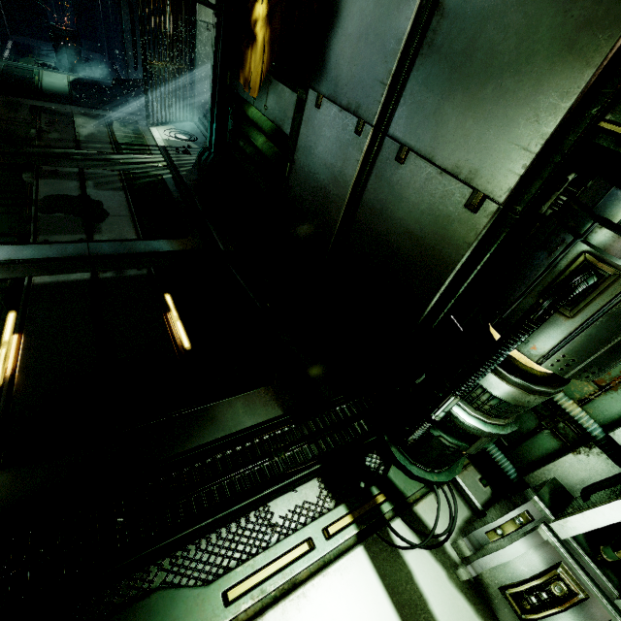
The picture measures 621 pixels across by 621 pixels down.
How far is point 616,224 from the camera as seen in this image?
1402mm

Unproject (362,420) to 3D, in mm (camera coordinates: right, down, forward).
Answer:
(516, 1095, 3088)

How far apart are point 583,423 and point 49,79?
48.5 ft

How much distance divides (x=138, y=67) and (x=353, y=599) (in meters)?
15.7

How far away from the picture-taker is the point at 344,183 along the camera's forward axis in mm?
4086

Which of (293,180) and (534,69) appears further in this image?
(293,180)

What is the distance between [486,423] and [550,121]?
7.13 ft

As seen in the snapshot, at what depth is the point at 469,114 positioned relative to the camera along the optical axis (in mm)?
2633

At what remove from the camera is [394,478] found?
2.72m

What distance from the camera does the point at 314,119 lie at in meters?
4.40

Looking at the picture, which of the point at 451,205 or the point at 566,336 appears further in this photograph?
the point at 451,205

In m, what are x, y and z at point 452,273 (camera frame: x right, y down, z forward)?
(1.37, -0.36, 2.99)

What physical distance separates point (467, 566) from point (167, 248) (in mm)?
5485

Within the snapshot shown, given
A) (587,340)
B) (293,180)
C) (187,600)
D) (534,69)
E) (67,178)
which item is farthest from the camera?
(67,178)

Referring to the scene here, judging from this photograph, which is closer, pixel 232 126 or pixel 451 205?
pixel 451 205

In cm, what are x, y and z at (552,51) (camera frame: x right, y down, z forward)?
(165, -176, 211)

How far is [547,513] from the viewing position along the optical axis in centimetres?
214

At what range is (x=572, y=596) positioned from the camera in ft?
6.20

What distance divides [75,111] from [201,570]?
36.2 ft

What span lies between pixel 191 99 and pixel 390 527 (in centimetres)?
1206

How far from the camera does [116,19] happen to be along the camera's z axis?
38.7 ft

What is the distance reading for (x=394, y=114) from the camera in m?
3.27

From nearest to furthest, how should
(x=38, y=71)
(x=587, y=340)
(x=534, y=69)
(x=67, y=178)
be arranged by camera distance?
(x=587, y=340) → (x=534, y=69) → (x=67, y=178) → (x=38, y=71)
